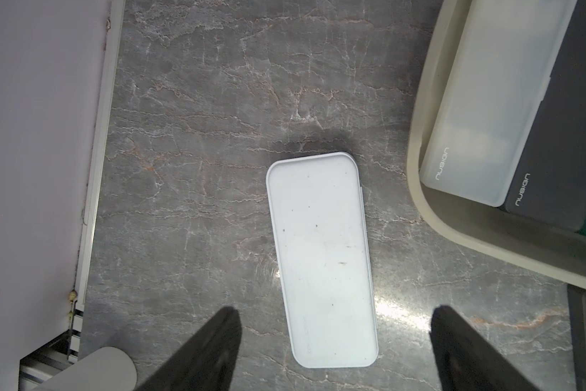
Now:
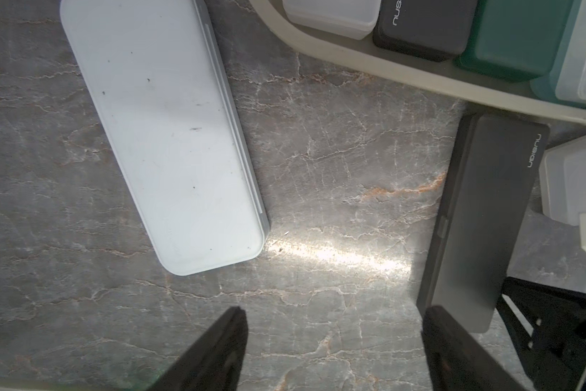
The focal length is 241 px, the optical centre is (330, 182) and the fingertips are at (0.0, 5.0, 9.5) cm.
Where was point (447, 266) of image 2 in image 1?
out of view
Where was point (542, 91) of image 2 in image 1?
out of view
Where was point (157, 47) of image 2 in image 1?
[327, 205]
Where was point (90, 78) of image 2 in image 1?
[277, 219]
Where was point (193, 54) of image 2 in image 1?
[351, 211]
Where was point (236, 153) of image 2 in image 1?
[368, 284]
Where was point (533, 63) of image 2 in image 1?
out of view
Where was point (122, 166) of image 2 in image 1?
[283, 280]
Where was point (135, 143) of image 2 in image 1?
[296, 266]
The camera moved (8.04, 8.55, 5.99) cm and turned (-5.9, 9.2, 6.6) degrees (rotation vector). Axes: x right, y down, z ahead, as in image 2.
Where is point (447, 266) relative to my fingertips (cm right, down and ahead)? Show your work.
Same point in image 1: out of view, so can't triangulate
Estimated depth ≈ 22.5 cm
Right of the camera ≈ 11.0 cm
Down from the camera ≈ 7.3 cm
Offset = (right, down, depth) - fingertips = (11.0, 7.3, 22.5) - (0.0, 5.0, 9.5) = (11.0, 2.3, 13.0) cm
Between the fingers? no
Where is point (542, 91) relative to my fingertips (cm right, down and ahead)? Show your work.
Same point in image 1: out of view, so can't triangulate
Estimated depth ≈ 20.9 cm
Right of the camera ≈ 18.5 cm
Down from the camera ≈ -7.5 cm
Offset = (right, down, depth) - fingertips = (18.5, -7.5, 20.9) - (0.0, 5.0, 9.5) = (18.5, -12.5, 11.4) cm
Between the fingers? no
